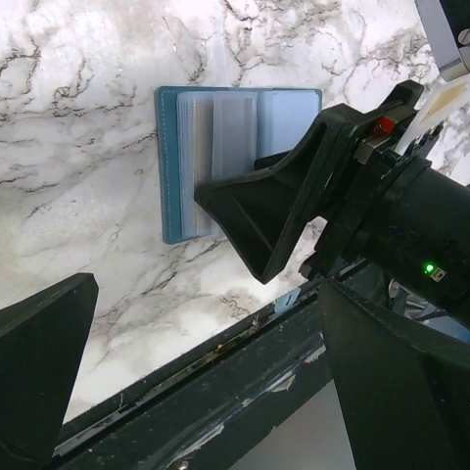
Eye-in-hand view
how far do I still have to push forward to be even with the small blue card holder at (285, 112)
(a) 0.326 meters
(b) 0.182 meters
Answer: (b)
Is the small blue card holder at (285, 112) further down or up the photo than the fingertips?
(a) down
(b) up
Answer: (b)
